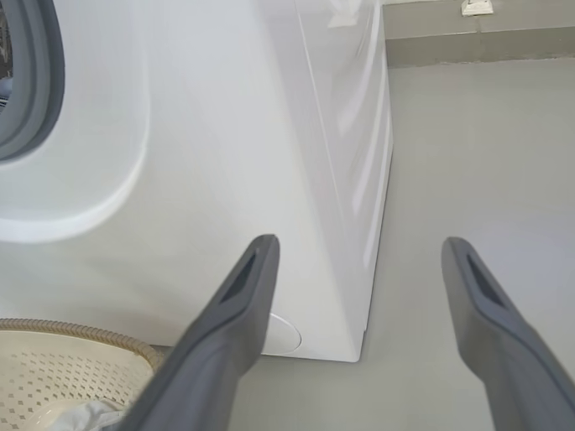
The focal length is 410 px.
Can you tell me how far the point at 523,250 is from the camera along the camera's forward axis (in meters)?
0.495

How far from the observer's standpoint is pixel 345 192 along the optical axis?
0.343m

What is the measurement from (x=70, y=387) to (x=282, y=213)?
36.1 cm

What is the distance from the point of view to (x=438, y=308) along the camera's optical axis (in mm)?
471

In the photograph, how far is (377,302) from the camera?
49.9 cm

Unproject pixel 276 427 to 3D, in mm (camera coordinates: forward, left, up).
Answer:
(434, 9, -215)

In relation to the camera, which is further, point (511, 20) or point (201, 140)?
point (511, 20)

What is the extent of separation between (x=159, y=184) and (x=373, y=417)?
11.94 inches

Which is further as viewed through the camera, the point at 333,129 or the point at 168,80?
the point at 333,129

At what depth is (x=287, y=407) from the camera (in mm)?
444

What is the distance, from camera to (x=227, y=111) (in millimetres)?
235

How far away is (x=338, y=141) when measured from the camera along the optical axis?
0.321 m

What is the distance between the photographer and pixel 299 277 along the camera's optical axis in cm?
33.8

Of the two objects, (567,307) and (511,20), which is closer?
(567,307)

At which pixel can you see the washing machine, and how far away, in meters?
(213, 89), 0.227 meters

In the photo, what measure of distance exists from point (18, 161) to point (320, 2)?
0.269m

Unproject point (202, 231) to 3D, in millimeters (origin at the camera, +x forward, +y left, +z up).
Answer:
(326, 63, -13)

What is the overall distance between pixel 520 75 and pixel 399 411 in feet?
2.338
